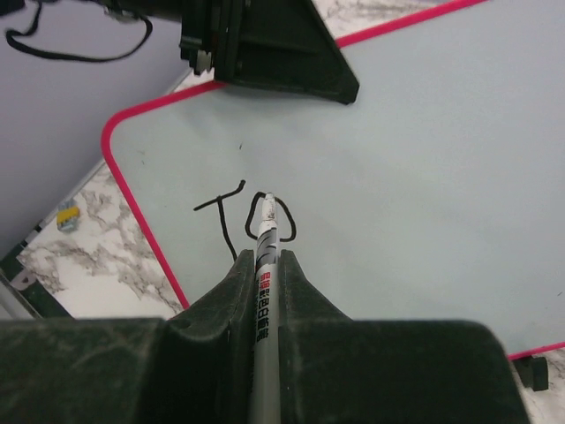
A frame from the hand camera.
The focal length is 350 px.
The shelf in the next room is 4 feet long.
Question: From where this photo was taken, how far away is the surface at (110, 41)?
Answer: 54.2cm or so.

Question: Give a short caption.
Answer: Robot gripper writing on a whiteboard

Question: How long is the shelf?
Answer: The shelf is 4 feet long.

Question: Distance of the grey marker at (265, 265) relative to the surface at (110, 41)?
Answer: About 57.5cm, straight-line.

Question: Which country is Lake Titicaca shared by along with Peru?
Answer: Bolivia

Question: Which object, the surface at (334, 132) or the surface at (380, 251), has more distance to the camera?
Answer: I'd go with the surface at (380, 251).

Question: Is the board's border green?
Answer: No, the border is pinkish red.

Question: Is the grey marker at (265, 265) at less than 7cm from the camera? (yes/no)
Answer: no

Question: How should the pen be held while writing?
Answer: Firmly, with light tip pressure

